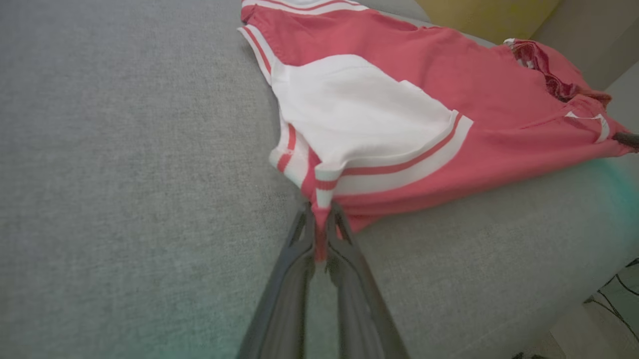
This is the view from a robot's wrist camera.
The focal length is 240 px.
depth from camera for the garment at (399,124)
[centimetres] 15.1 centimeters
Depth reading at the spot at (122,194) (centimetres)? 10.7 centimeters
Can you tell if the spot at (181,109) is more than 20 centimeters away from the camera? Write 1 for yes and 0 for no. 0
